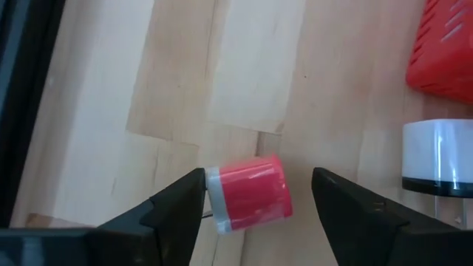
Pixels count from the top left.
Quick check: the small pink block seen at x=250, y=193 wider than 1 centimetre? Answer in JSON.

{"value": true}

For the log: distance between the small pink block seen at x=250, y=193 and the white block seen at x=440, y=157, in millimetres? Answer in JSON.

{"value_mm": 85}

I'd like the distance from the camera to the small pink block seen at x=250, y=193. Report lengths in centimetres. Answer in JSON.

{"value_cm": 10.1}

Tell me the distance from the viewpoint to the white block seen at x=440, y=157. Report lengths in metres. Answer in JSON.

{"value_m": 0.104}

